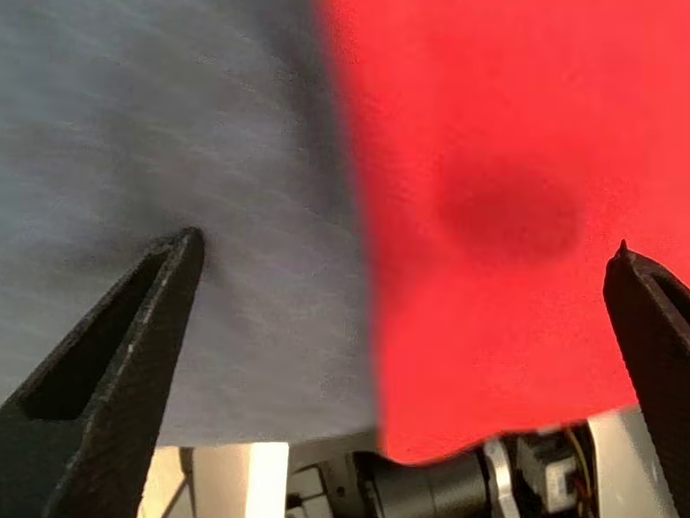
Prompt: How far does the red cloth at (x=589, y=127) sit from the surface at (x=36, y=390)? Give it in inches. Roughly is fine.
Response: 5

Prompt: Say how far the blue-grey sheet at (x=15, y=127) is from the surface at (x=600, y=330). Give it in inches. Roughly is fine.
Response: 6

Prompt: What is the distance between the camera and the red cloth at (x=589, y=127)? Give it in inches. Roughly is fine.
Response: 5

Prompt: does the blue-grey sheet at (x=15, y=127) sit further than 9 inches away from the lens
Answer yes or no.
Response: No

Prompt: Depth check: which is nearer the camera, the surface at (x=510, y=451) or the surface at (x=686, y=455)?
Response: surface at (x=686, y=455)

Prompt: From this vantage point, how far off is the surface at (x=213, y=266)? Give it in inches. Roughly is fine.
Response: 5

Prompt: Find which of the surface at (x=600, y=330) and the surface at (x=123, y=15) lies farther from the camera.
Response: surface at (x=600, y=330)

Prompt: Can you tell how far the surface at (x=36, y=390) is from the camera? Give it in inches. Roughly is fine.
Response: 3

